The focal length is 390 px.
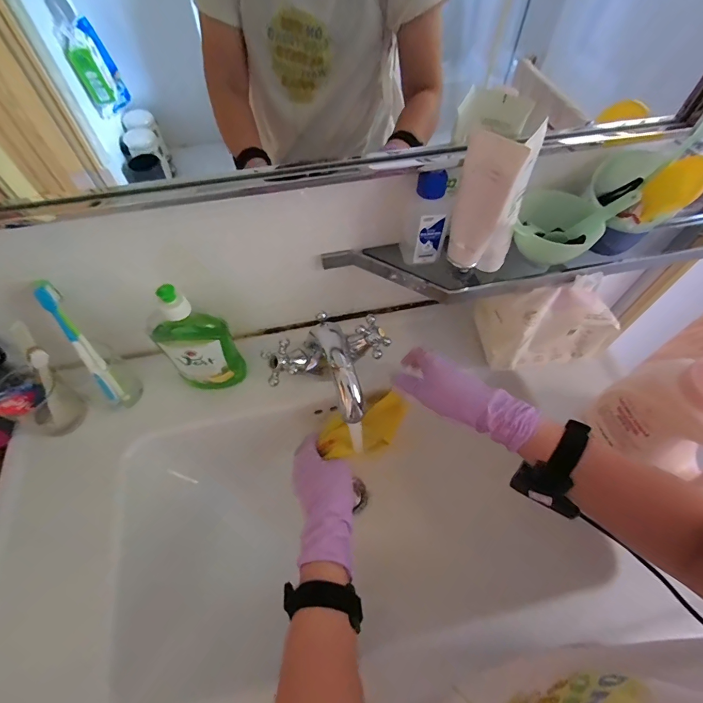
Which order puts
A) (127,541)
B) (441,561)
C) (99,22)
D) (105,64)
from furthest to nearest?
(99,22)
(105,64)
(441,561)
(127,541)

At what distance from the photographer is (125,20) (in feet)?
6.056

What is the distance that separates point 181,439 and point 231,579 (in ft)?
0.676

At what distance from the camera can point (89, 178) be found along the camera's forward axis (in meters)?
1.724

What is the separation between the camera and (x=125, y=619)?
0.430 metres

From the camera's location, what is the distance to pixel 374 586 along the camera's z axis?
0.585 meters

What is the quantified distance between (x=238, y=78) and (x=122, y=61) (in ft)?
6.115

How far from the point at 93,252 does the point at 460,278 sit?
0.463m

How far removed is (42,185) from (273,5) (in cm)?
167.4

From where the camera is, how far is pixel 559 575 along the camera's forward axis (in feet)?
1.838

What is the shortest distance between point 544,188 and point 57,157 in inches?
77.74

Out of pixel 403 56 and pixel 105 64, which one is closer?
pixel 403 56

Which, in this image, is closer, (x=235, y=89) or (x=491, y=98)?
(x=491, y=98)

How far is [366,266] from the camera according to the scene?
1.677 ft

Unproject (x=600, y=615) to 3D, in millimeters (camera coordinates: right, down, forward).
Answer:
(272, 288, 420)

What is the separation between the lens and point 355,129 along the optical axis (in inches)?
30.88

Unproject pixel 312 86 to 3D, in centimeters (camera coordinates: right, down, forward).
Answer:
(-7.3, -48.9, 71.1)

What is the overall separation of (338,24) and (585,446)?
0.724 meters

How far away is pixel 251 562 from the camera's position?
21.14 inches

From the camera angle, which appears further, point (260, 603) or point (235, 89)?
point (235, 89)

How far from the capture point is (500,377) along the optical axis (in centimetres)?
58.6

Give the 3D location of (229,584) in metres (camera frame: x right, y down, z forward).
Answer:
(-0.160, 0.306, 0.505)

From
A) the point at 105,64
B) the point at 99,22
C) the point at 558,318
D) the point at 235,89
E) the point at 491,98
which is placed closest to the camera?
the point at 491,98
